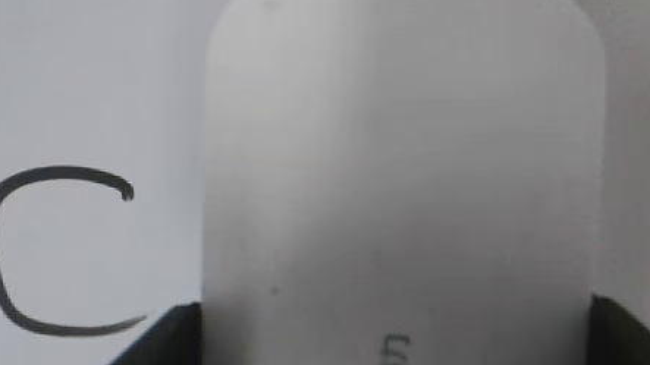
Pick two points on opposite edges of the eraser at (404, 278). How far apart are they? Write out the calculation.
True size ≈ 5.8 cm
Opposite edges: (204, 270), (590, 287)
Apparent size = sqrt((590 - 204)^2 + (287 - 270)^2) = 386 px
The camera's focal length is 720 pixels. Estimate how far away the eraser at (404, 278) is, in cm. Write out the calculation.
Depth = focal length * true size / apparent size = 720 * 5.8 / 386 = 10.8 cm
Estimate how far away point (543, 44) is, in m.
0.107
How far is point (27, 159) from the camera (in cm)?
19.4
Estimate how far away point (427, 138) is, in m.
0.107
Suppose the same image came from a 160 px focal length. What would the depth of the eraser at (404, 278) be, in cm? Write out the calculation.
Depth = focal length * true size / apparent size = 160 * 5.8 / 386 = 2.4 cm
